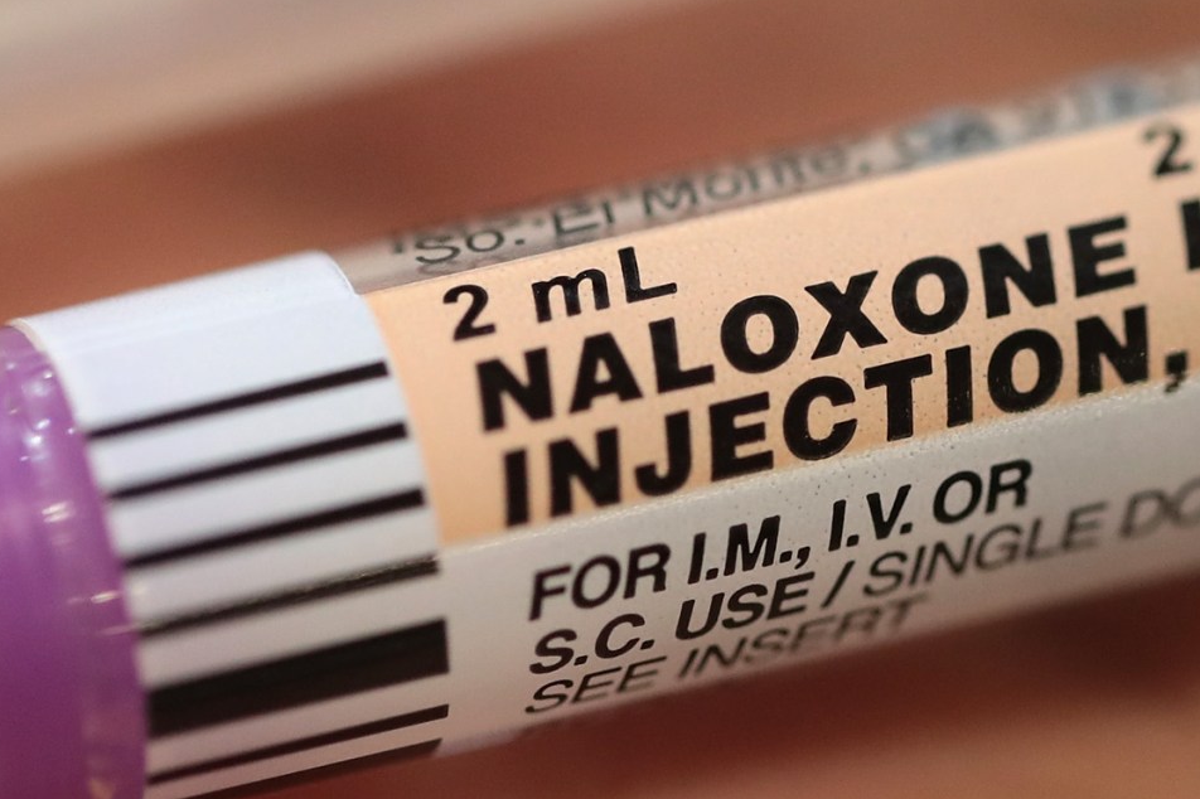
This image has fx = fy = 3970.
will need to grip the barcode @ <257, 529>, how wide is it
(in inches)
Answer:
~0.3 inches.
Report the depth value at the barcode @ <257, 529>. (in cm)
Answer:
~9.1 centimeters.
